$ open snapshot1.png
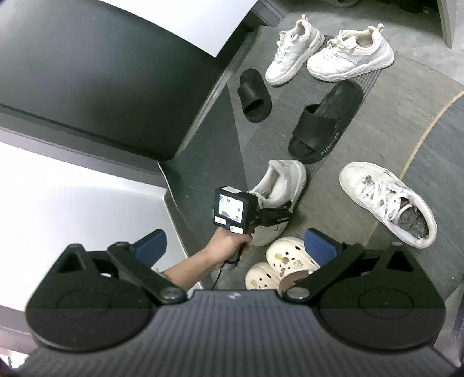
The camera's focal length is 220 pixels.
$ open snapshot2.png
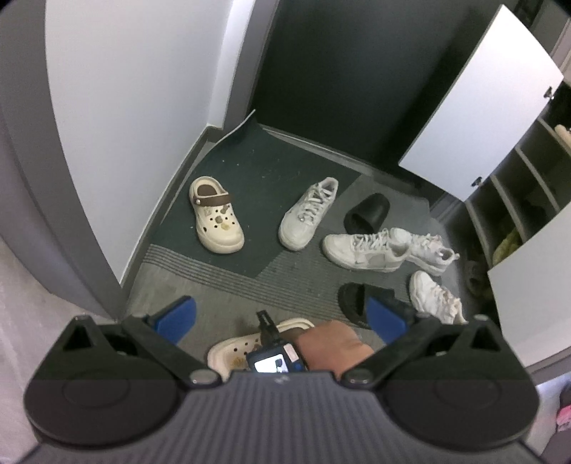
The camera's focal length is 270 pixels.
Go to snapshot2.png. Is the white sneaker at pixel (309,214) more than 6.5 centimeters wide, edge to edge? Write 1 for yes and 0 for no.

1

